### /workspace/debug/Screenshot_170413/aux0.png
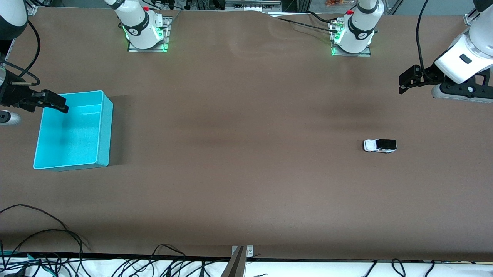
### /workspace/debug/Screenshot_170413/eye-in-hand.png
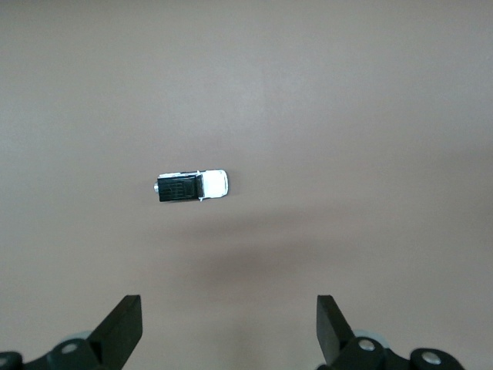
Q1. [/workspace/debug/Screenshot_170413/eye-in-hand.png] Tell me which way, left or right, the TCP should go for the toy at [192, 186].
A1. left

